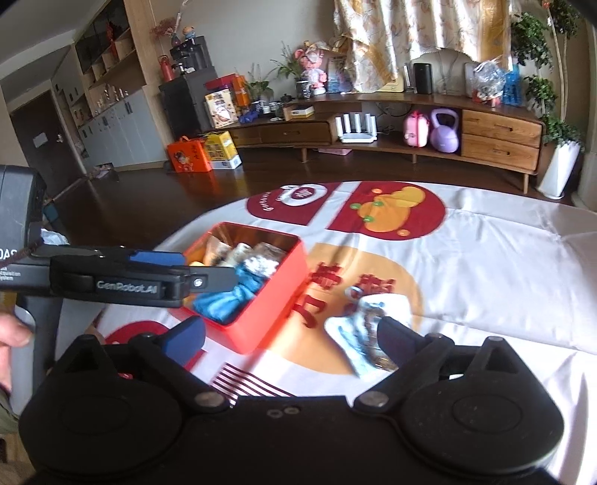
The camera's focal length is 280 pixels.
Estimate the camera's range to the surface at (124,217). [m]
2.08 meters.
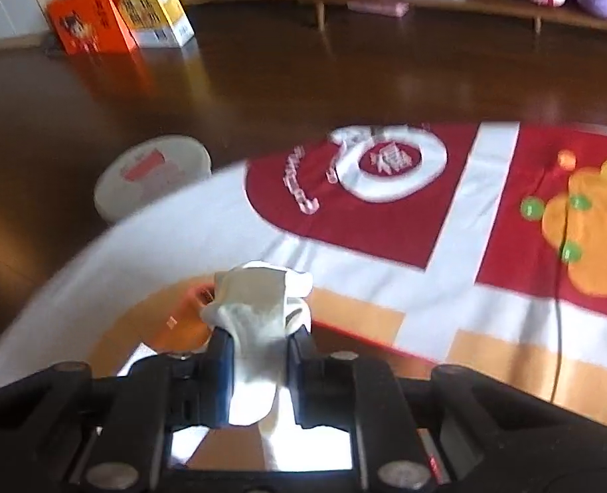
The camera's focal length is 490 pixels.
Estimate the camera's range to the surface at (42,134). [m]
1.72 meters.
